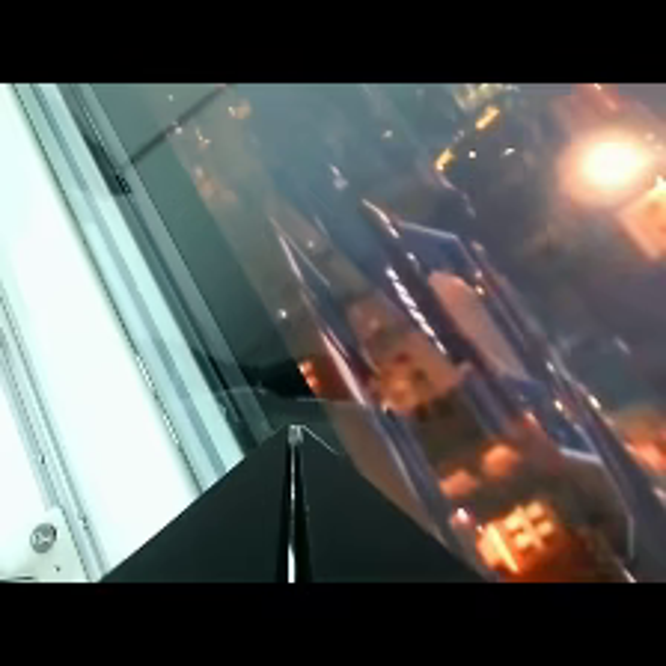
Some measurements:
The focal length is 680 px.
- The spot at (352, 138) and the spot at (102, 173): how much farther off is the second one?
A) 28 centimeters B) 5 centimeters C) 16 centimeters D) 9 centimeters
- D) 9 centimeters
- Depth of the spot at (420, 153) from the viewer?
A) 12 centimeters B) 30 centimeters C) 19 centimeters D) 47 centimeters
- D) 47 centimeters
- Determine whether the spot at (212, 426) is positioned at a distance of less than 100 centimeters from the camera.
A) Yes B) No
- A) Yes
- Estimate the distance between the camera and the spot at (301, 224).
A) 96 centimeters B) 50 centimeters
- B) 50 centimeters
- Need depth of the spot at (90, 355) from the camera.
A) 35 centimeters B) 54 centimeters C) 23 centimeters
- B) 54 centimeters
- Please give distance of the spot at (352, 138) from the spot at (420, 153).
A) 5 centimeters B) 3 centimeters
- A) 5 centimeters
